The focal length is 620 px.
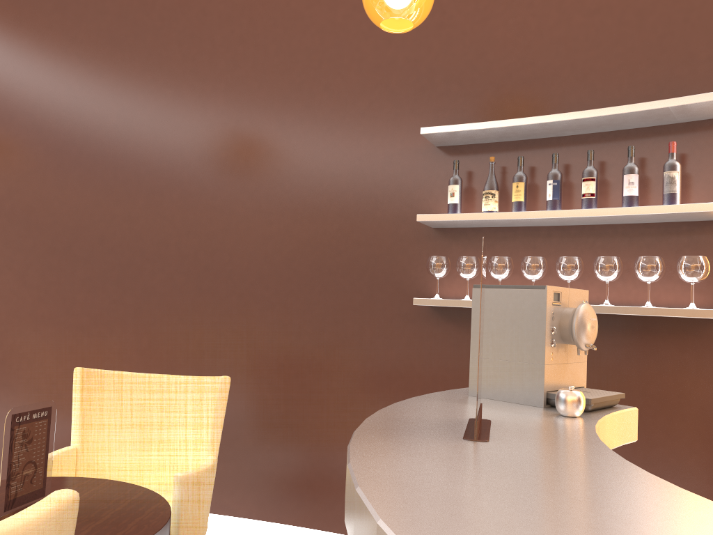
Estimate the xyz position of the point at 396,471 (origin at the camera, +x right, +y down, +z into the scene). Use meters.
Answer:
(0.06, 0.32, 0.97)

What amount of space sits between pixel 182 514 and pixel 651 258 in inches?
85.9

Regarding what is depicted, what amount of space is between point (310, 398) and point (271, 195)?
121 cm

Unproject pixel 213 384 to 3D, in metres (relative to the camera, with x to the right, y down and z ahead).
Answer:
(-0.65, 0.53, 2.81)

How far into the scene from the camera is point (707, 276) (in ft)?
8.33

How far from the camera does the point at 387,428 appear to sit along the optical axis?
51.6 inches

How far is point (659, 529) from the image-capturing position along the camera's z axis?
2.50 ft

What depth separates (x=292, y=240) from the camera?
11.9 feet

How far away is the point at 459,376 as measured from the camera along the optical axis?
3.21 m

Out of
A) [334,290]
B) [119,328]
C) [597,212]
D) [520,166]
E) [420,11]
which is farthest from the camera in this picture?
[119,328]

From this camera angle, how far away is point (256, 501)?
3562 mm

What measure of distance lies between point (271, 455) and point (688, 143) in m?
2.68

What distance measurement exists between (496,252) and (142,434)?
1.94 metres

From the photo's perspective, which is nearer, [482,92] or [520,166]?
[520,166]

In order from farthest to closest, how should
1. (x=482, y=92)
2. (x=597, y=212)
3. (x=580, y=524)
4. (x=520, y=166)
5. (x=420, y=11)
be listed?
(x=482, y=92)
(x=520, y=166)
(x=597, y=212)
(x=420, y=11)
(x=580, y=524)

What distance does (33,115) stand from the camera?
3.96 metres

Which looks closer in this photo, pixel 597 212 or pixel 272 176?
pixel 597 212

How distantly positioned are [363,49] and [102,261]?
206 cm

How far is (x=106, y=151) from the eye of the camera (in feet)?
12.8

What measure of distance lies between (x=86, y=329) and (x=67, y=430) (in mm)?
625

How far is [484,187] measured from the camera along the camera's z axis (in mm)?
3087

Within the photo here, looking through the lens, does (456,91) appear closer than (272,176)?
Yes

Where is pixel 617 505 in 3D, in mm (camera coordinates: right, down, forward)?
(359, 328, 851)
